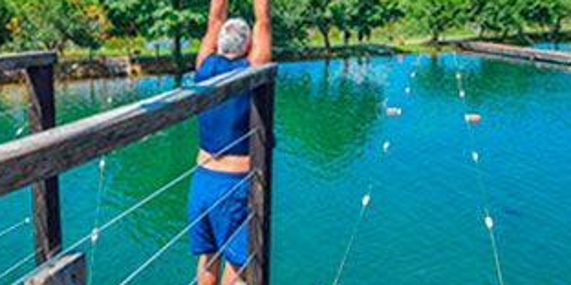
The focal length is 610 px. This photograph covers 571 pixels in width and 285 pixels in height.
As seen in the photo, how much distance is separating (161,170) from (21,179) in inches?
615

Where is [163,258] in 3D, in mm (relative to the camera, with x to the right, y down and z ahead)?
(-2208, 2057, 10882)

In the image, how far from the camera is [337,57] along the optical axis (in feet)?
137

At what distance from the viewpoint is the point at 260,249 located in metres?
3.06

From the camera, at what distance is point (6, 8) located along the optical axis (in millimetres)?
30529

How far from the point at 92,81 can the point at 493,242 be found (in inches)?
867

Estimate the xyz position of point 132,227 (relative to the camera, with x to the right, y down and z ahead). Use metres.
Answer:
(-3.15, 1.72, 12.29)

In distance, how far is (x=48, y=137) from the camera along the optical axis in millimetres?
1288

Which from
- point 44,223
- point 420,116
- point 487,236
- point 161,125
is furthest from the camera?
point 420,116

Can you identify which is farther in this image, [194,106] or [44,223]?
[44,223]

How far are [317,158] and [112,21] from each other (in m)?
18.1

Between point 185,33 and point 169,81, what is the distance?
106 inches

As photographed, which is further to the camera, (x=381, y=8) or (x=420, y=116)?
(x=381, y=8)

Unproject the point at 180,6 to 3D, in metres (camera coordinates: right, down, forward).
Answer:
(-5.48, -7.03, 30.46)

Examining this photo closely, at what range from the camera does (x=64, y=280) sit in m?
3.30

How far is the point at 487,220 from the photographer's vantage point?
45.3 feet

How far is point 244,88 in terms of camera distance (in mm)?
2461

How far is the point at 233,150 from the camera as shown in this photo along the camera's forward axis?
12.2 feet

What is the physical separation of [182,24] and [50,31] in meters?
7.00

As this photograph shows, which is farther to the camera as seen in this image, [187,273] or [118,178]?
[118,178]

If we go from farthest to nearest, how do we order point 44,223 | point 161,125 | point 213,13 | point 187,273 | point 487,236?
point 487,236 → point 187,273 → point 213,13 → point 44,223 → point 161,125

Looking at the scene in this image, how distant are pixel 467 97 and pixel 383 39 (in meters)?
24.6

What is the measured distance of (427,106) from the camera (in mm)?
26388
